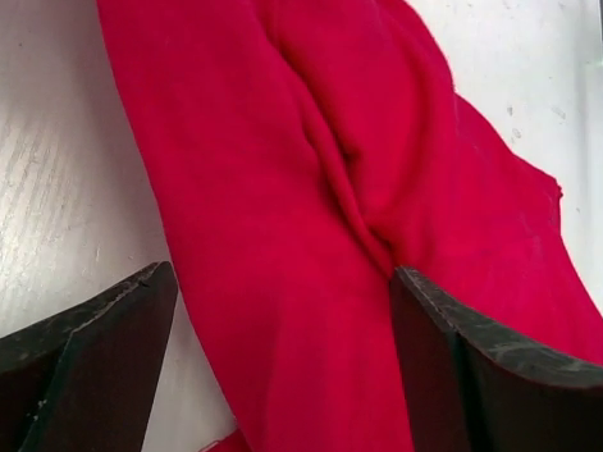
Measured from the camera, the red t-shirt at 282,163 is 8 inches away.
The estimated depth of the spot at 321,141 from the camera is 8 inches.
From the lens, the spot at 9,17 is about 7 inches away.
